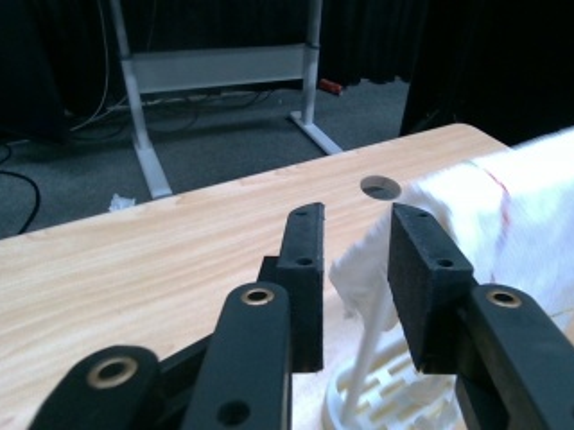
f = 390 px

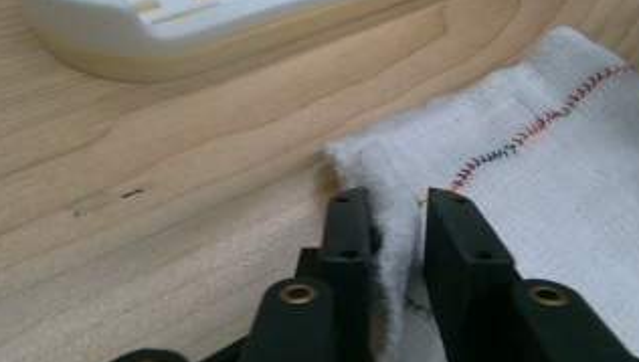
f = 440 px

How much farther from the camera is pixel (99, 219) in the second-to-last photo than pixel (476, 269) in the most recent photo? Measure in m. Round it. 0.33 metres.
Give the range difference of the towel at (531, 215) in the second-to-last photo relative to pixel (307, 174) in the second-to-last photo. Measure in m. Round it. -0.33 metres.
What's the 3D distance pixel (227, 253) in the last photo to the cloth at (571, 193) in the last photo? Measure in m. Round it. 0.09 metres.
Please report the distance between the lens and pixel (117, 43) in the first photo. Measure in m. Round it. 1.40 metres.
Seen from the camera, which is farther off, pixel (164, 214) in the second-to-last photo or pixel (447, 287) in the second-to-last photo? Pixel (164, 214) in the second-to-last photo.
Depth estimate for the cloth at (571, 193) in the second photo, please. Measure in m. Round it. 0.11 metres.
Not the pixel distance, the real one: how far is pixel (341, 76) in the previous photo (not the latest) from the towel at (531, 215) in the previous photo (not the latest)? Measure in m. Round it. 2.31 metres.
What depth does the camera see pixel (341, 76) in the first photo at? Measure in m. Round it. 2.29 metres.
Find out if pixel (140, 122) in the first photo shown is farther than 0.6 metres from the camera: Yes.
